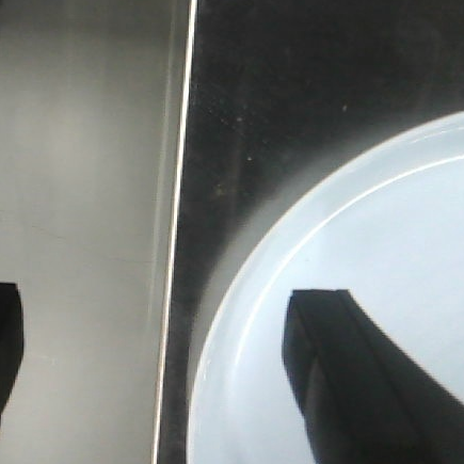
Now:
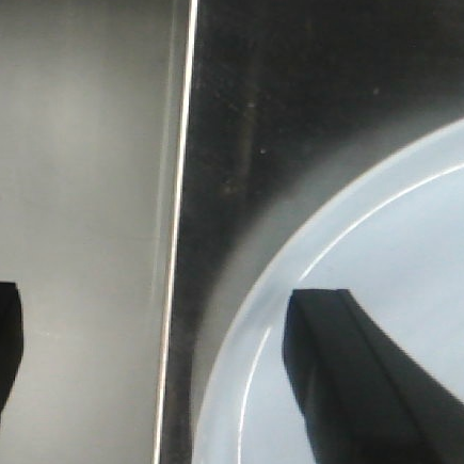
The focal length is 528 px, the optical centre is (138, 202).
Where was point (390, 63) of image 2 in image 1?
[356, 85]
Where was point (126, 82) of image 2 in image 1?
[125, 108]
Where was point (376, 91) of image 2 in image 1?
[344, 108]
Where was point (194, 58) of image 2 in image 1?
[191, 79]
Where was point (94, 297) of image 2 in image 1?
[92, 318]
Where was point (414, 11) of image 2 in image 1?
[375, 41]
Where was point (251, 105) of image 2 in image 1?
[239, 119]
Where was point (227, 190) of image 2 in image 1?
[219, 192]
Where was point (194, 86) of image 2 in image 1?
[191, 103]
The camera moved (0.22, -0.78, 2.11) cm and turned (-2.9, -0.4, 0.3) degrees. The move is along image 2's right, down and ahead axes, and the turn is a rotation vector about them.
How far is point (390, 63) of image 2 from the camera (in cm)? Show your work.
In image 1: (356, 85)
Lens distortion: small
With the camera's turn undone = (356, 85) rotated by (2.9, 0.4, -0.3) degrees = (362, 55)
Disparity in x = 362 - 390 = -28 px
Pixels from centre = 362 - 138 = 224 px
Depth = (focal length * move right - pixels from centre * move ahead) / disparity = (528 * 0.22 - 224 * 2.11) / (-28) = (116.16 - 472.64) / (-28) = -356.48 / (-28) = 12.7 cm
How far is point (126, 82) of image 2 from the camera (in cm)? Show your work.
In image 1: (125, 108)
Lens distortion: small
With the camera's turn undone = (125, 108) rotated by (2.9, 0.4, -0.3) degrees = (128, 80)
Disparity in x = 128 - 126 = 2 px, too small to triangulate
Depth by eye ~ 92.4 cm
